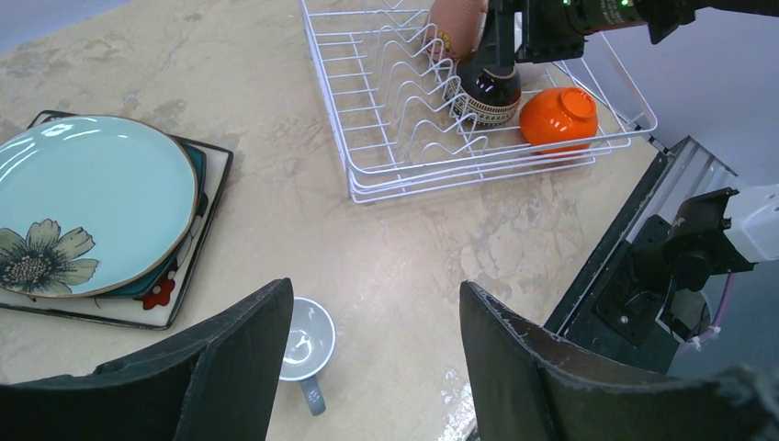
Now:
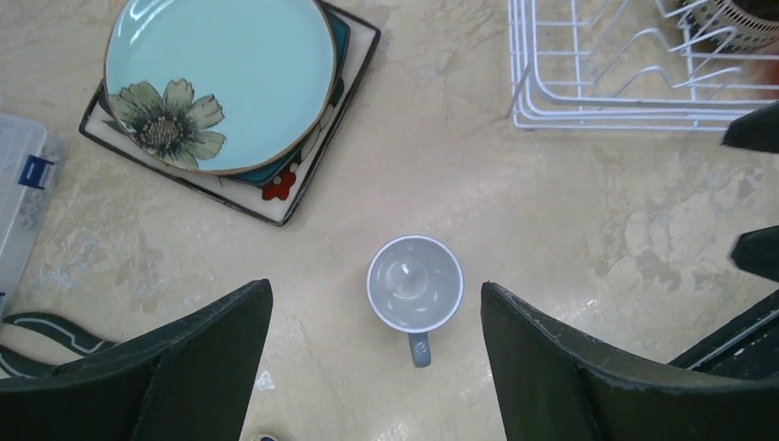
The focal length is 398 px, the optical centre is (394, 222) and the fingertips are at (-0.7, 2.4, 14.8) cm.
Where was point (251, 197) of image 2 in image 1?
[131, 311]
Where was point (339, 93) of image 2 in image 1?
[204, 205]
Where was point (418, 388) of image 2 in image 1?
out of view
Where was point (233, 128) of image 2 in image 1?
[105, 251]
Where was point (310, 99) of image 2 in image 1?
[176, 214]
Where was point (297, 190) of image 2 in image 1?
[177, 294]
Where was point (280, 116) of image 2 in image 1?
[151, 232]
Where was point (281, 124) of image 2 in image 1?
[153, 239]
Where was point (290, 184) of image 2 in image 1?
[170, 290]
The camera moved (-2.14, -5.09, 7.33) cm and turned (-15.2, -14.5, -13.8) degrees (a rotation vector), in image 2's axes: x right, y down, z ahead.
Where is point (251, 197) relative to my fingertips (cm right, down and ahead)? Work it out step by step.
In image 1: (131, 311)
Lens distortion: small
With the camera's turn undone = (131, 311) rotated by (15.2, 14.5, 13.8) degrees = (258, 154)
Shift in y = 154 - 197 = -43 px
Pixels from centre = 154 - 222 = -68 px
Depth = (focal length * move down - pixels from centre * move ahead) / shift = (398 * (-5.09) - (-68) * 7.33) / (-43) = (-2025.82 - (-498.44)) / (-43) = -1527.38 / (-43) = 35.5 cm
Right of the camera = (x - centre x) * depth / focal length = (251 - 394) * 35.5 / 398 = -12.8 cm
Down from the camera = (y - centre y) * depth / focal length = (197 - 222) * 35.5 / 398 = -2.2 cm
Offset = (right, down, depth) - fingertips = (-12.8, -2.2, 35.5) - (-0.7, 2.4, 14.8) = (-12.1, -4.6, 20.7) cm
Between the fingers? no
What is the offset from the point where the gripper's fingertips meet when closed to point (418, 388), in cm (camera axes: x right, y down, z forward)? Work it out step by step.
In image 1: out of view, so can't triangulate
Depth by eye ~ 35.7 cm
Right of the camera = (x - centre x) * depth / focal length = (418 - 394) * 35.7 / 398 = 2.2 cm
Down from the camera = (y - centre y) * depth / focal length = (388 - 222) * 35.7 / 398 = 14.9 cm
Offset = (right, down, depth) - fingertips = (2.2, 14.9, 35.7) - (-0.7, 2.4, 14.8) = (2.9, 12.5, 20.9) cm
Between the fingers? no
